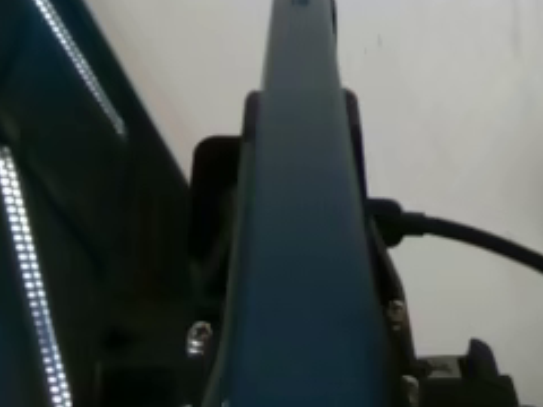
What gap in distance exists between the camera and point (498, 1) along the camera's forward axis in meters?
0.419

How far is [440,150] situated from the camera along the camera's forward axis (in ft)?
1.630

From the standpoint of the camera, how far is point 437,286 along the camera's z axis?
596mm

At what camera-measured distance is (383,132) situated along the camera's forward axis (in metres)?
0.485

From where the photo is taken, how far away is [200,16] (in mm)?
431

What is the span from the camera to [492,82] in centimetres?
45.8

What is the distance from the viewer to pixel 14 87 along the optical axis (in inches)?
37.39

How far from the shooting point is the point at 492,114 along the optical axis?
0.476m

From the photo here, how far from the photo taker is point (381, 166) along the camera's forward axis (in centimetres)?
50.4

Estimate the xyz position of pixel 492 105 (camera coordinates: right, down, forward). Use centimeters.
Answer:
(14.8, -6.6, 47.1)
